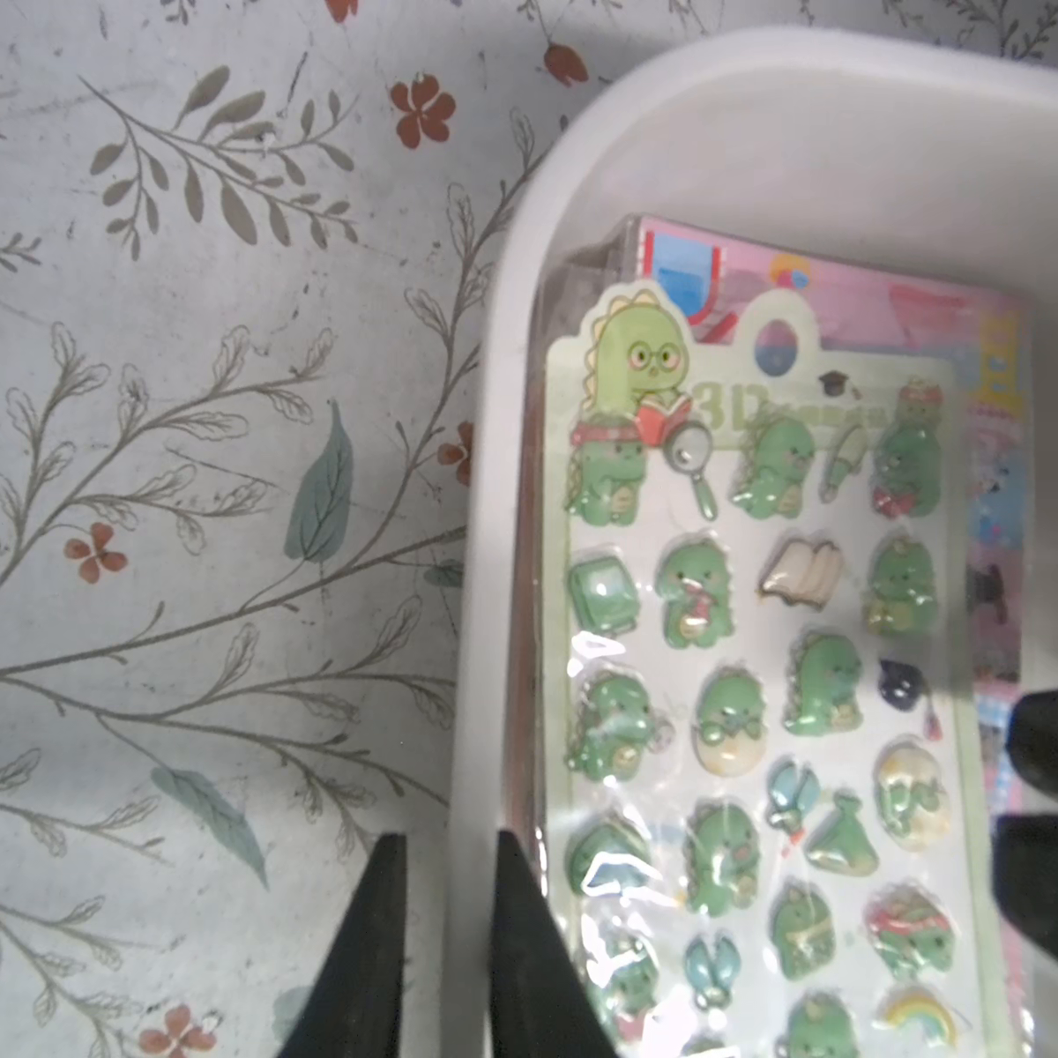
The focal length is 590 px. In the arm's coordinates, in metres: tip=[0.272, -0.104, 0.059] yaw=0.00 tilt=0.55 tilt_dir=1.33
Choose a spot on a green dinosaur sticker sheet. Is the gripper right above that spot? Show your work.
Green dinosaur sticker sheet: at (770, 839)
Spot straight below the gripper: (442, 863)
Gap right in the picture ≈ 0.064 m
Gap up in the picture ≈ -0.004 m
Picture right, in the arm's axes = (cos(yaw), sin(yaw)) = (cos(0.00), sin(0.00)) = (1.000, 0.000)
Picture up, in the arm's axes = (-sin(yaw), cos(yaw)) = (0.000, 1.000)
Move = gap right × picture right + gap up × picture up = 0.064 × (1.000, 0.000) + (-0.004) × (0.000, 1.000) = (0.064, -0.004) m
Goal = tip + move = (0.272, -0.104) + (0.064, -0.004) = (0.336, -0.108) m
Distance to move = √(0.064² + (-0.004)²) = 0.064 m
Lined up (within 0.02 m)? 0.064 ≥ 0.02, so no
